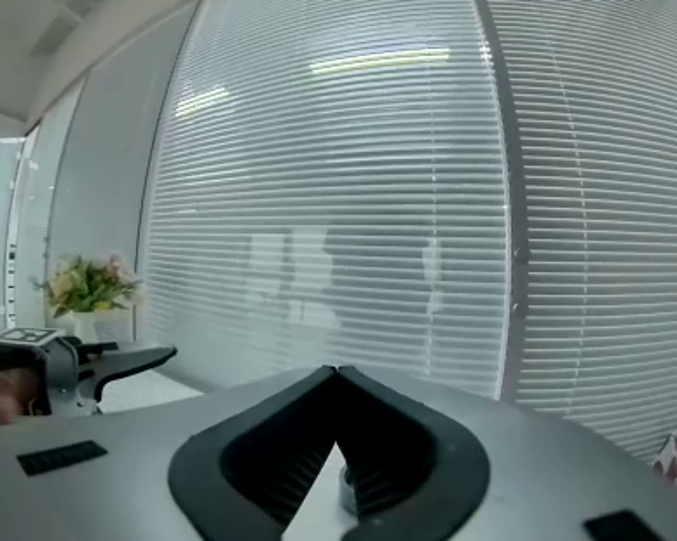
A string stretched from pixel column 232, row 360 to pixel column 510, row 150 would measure 0.806 meters.
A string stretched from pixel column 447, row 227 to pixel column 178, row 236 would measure 0.718 meters.
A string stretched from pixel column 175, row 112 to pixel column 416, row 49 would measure 0.782 meters.
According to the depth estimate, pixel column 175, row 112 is 0.715 meters from the camera.
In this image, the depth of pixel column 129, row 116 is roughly 0.806 meters.
